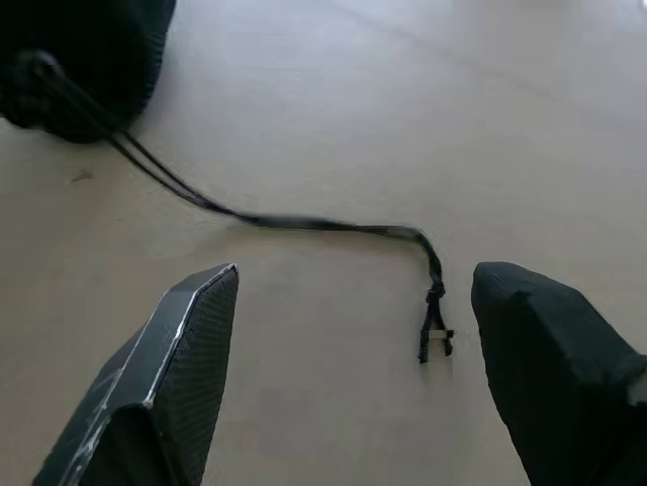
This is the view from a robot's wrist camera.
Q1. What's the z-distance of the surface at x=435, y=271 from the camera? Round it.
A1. 0.15 m

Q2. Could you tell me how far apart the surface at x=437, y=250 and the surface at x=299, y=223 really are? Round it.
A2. 0.05 m

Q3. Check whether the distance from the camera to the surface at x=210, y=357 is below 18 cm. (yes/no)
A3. yes

